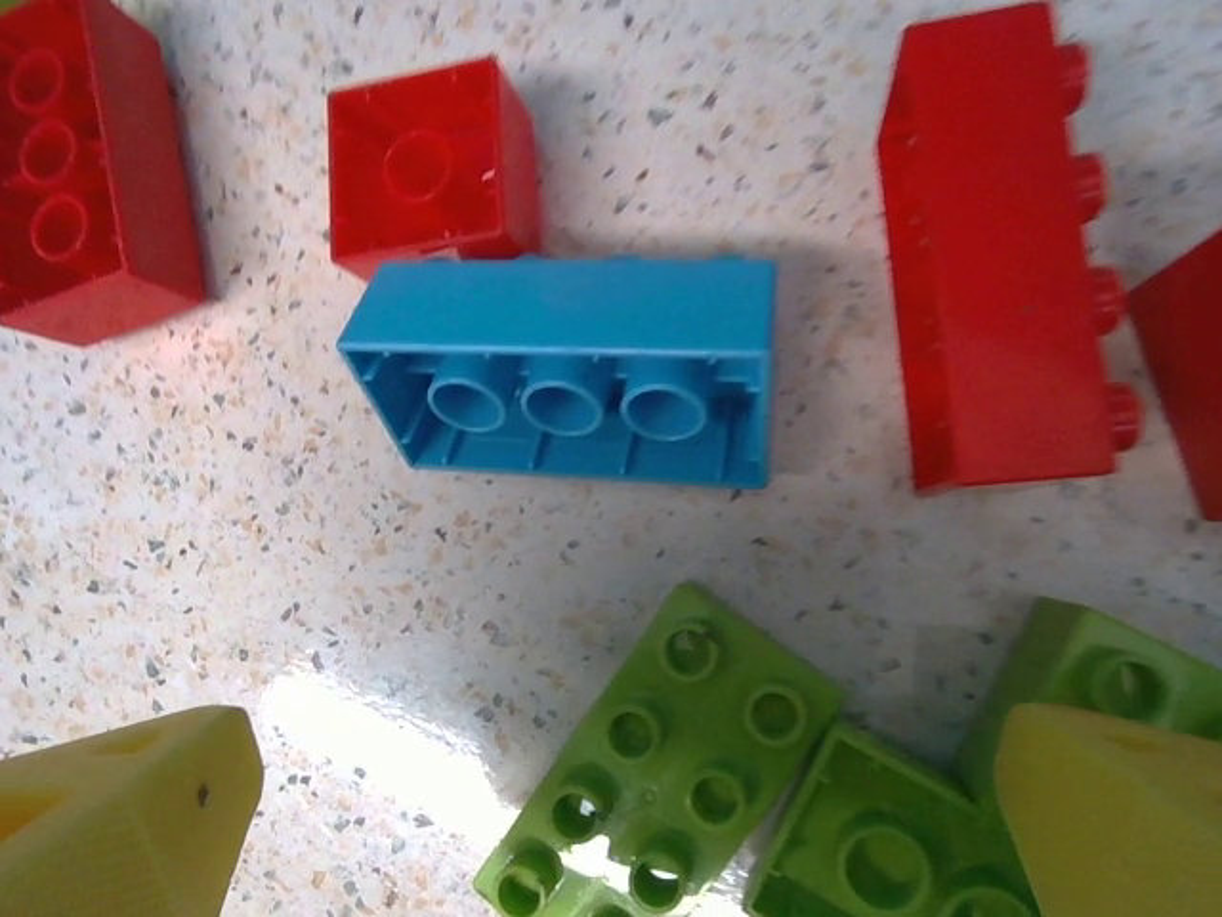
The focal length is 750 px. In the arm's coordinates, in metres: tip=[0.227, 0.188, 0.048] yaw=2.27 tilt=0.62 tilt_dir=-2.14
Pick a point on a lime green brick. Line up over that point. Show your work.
Lime green brick: pixel (669, 774)
Spot straight below the gripper: (660, 703)
Offset right in the picture ~ 0.001 m
Offset up in the picture ~ -0.011 m
Picture right, in the arm's axes = (cos(yaw), sin(yaw)) = (cos(2.27), sin(2.27)) = (-0.644, 0.765)
Picture up, in the arm's axes = (-sin(yaw), cos(yaw)) = (-0.765, -0.644)
Move = offset right * picture right + offset up * picture up = 0.001 * (-0.644, 0.765) + (-0.011) * (-0.765, -0.644) = (0.008, 0.008) m
Target = tip + move = (0.227, 0.188) + (0.008, 0.008) = (0.235, 0.196) m
Distance to move = sqrt(0.008**2 + 0.008**2) = 0.011 m
Lined up before the move (within 0.02 m)? 0.011 < 0.02, so yes
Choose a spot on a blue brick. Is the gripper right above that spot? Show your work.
Blue brick: pixel (573, 375)
Spot straight below the gripper: (660, 703)
Offset right in the picture ~ -0.009 m
Offset up in the picture ~ 0.050 m
Picture right, in the arm's axes = (cos(yaw), sin(yaw)) = (cos(2.27), sin(2.27)) = (-0.644, 0.765)
Picture up, in the arm's axes = (-sin(yaw), cos(yaw)) = (-0.765, -0.644)
Move = offset right * picture right + offset up * picture up = -0.009 * (-0.644, 0.765) + 0.050 * (-0.765, -0.644) = (-0.032, -0.039) m
Target = tip + move = (0.227, 0.188) + (-0.032, -0.039) = (0.195, 0.149) m
Distance to move = sqrt((-0.032)**2 + (-0.039)**2) = 0.050 m
Lined up (within 0.02 m)? 0.050 >= 0.02, so no
